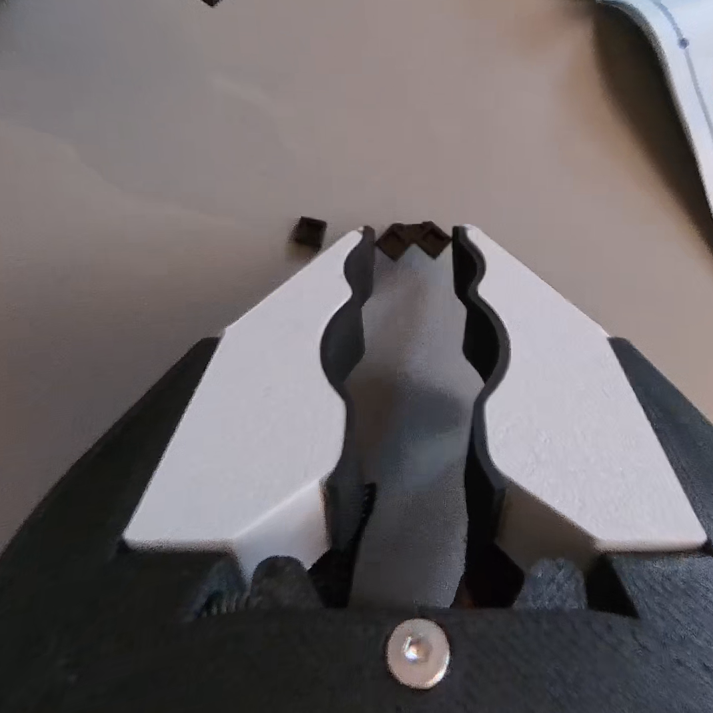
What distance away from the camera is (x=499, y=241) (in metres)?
0.155

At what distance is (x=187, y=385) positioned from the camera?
0.294ft

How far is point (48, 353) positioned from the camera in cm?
16.8

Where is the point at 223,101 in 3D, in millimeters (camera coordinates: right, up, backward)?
(-42, 84, -170)

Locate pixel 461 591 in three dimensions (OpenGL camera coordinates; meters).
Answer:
(0.029, -0.059, -0.147)

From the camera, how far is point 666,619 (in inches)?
2.28

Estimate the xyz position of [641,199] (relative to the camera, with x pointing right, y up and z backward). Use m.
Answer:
(0.088, 0.049, -0.151)

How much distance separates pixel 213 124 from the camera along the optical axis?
16.9 cm

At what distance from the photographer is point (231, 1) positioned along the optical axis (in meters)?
0.173

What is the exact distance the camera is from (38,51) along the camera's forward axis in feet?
0.585

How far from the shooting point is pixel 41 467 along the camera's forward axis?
16.4cm

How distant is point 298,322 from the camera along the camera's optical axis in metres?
0.100
